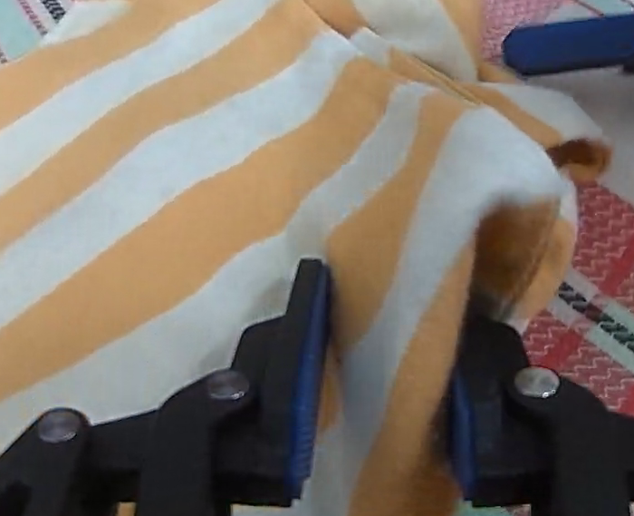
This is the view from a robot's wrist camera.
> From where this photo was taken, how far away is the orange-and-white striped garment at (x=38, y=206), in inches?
around 6.1 in
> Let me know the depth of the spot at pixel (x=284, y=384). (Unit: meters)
around 0.088 m
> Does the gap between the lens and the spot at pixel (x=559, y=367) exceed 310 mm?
no
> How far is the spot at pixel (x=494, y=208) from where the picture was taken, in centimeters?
around 9.9 cm
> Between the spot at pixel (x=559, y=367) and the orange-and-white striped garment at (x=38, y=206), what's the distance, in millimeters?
around 155 mm
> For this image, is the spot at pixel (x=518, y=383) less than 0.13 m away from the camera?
yes
